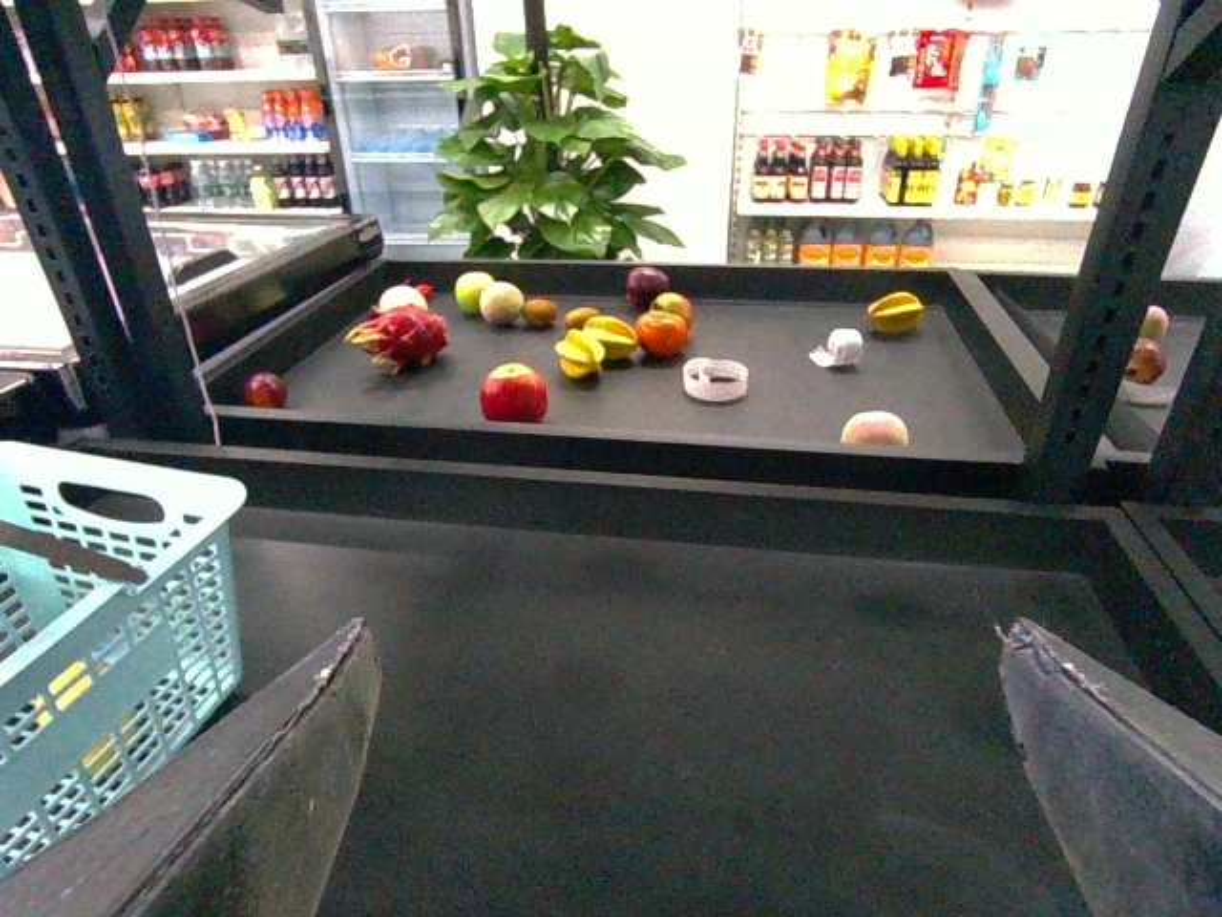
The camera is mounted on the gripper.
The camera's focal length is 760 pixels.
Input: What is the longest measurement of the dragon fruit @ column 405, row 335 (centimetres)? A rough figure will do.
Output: around 14 cm
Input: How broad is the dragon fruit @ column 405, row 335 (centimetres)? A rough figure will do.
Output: around 9 cm
